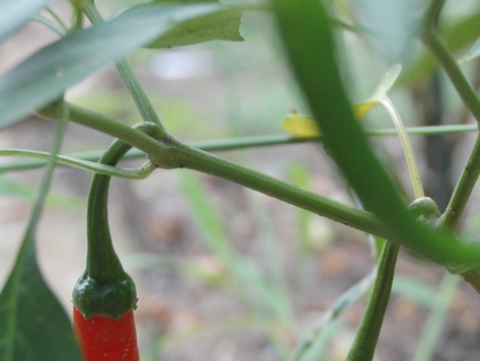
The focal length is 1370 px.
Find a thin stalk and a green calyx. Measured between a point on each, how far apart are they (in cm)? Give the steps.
Thin stalk: at (223, 168), depth ≈ 26.0 cm
Green calyx: at (366, 341), depth ≈ 28.9 cm
Offset across the image ≈ 4.3 cm
Depth offset = 28.9 − 26.0 = 2.9 cm
Straight-line distance = √(offset across the image² + depth offset²) = √(4.3² + 2.9²) = 5.2 cm
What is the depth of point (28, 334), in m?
0.247
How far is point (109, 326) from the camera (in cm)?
28.8
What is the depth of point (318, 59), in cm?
19.6
